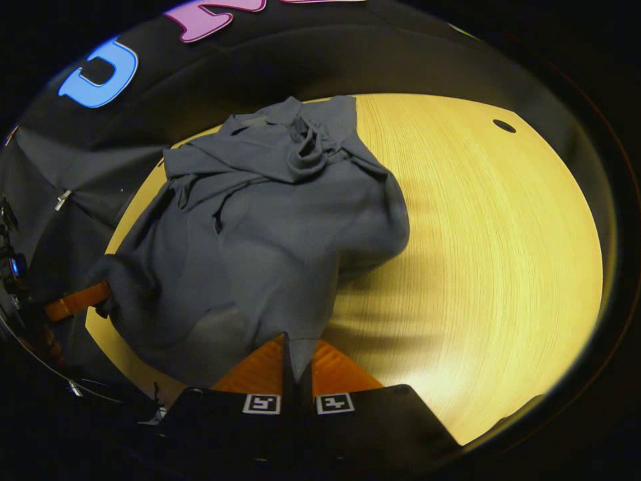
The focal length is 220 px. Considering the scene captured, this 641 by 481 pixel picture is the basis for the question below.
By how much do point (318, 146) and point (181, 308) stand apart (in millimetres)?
292

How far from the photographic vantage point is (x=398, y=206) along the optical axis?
0.210 m

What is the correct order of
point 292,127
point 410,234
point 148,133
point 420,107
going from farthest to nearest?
point 148,133 → point 420,107 → point 292,127 → point 410,234

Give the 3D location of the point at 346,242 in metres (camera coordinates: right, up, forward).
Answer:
(0.027, -0.002, 0.213)

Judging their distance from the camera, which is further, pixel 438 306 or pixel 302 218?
pixel 302 218

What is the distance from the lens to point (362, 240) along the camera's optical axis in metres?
0.210

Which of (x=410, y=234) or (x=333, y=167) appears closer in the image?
(x=410, y=234)

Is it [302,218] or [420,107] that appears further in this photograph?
[420,107]

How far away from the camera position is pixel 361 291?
19.0 centimetres

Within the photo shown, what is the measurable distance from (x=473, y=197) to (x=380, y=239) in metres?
0.139

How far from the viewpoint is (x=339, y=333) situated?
0.173 m

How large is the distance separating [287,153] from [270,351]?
295mm

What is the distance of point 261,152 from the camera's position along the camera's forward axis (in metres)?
0.321

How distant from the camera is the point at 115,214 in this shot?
0.660 m

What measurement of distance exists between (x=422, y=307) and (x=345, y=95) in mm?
525

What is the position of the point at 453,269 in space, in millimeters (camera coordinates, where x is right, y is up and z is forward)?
(129, -30, 177)

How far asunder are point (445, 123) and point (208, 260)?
0.458 m

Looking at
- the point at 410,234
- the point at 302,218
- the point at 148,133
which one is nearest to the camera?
the point at 410,234

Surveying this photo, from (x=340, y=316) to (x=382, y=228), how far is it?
0.344 ft

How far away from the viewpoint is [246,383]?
2.99 inches

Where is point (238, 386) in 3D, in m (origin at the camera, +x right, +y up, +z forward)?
(-0.036, -0.077, 0.072)

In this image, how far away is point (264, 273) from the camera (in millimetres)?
211

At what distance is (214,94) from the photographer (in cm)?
36.9
